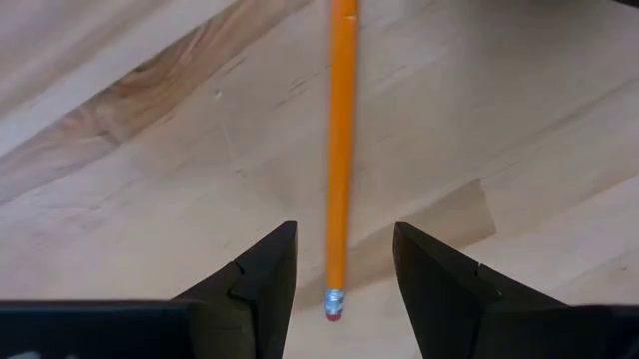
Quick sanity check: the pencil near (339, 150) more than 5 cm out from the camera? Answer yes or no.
yes

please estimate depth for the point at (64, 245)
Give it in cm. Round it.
About 12 cm.

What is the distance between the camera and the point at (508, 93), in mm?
Depth: 113 mm.

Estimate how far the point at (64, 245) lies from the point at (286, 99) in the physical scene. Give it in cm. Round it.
About 10 cm apart.

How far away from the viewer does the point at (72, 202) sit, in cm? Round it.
About 11 cm.

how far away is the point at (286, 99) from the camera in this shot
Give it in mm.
Estimated at 104 mm.

